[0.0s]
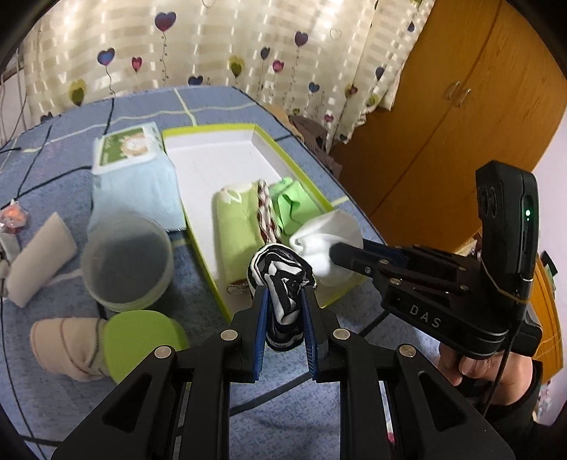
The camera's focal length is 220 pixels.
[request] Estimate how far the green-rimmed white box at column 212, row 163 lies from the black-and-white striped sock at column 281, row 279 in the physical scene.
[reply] 217mm
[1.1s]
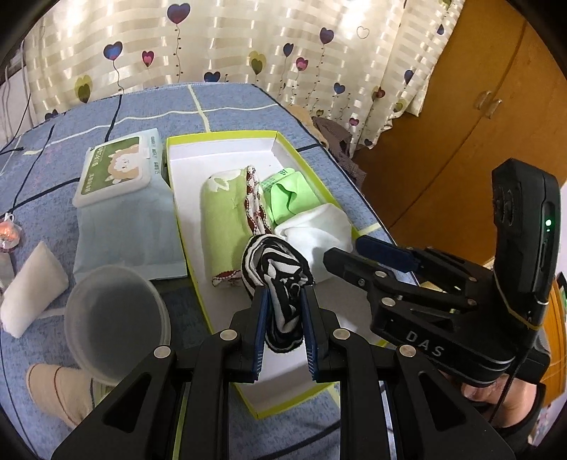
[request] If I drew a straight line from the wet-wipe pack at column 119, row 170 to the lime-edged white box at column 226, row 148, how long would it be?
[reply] 163mm
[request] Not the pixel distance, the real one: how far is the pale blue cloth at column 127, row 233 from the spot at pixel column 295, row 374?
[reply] 159mm
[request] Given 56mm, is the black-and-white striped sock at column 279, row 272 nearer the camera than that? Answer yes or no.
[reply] No
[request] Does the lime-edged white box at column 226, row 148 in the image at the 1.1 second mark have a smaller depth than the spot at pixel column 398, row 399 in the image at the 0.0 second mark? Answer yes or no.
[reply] No
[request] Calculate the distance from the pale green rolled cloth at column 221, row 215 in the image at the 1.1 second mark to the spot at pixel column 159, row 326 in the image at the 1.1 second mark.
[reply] 103mm
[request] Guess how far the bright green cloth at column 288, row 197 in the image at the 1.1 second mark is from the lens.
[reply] 217mm
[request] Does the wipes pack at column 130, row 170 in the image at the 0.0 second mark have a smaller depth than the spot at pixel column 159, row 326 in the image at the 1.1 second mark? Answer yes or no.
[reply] No
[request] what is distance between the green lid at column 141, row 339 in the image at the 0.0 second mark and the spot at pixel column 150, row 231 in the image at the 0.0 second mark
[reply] 74mm
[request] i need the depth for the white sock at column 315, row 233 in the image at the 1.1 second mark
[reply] 169mm
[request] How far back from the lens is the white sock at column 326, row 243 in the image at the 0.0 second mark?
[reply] 175mm
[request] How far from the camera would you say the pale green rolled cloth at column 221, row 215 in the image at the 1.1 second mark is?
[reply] 175mm
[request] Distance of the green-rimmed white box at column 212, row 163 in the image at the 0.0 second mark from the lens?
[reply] 276mm
